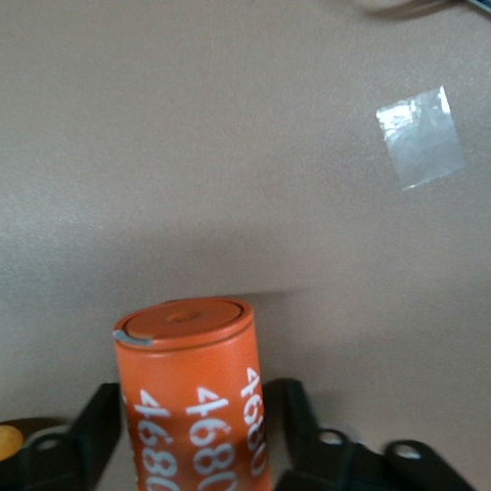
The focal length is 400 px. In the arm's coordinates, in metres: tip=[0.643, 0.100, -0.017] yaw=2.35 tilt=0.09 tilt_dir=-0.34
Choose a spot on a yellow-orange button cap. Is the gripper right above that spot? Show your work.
Yellow-orange button cap: at (0, 441)
Where the gripper would land: (202, 399)
Offset right in the image ≈ -0.076 m
Offset up in the image ≈ -0.008 m
Image right, in the arm's axes = (cos(yaw), sin(yaw)) = (cos(2.35), sin(2.35)) = (-0.703, 0.711)
Image up, in the arm's axes = (-sin(yaw), cos(yaw)) = (-0.711, -0.703)
Move = offset right × image right + offset up × image up = -0.076 × (-0.703, 0.711) + (-0.008) × (-0.711, -0.703) = (0.059, -0.048) m
Goal = tip + move = (0.643, 0.100) + (0.059, -0.048) = (0.702, 0.052) m
Length of the move = √(0.059² + (-0.048)²) = 0.076 m
Lined up (within 0.02 m)? 0.076 ≥ 0.02, so no
